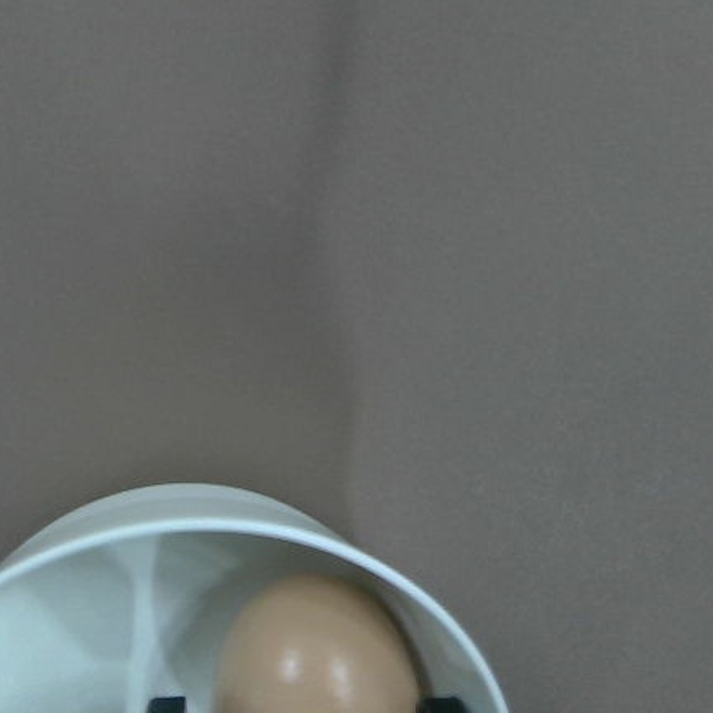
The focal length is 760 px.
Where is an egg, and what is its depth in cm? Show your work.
Pixel: (314, 646)
Opposite edges: (224, 644), (404, 644)
Size in the image = 404 - 224 = 180 px
Real size ~ 3.6 cm
Depth = focal length * real size / size in the image = 760 * 3.6 / 180 = 15.2 cm
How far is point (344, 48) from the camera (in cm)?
15.2
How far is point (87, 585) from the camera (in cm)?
16.9
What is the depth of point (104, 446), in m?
0.168
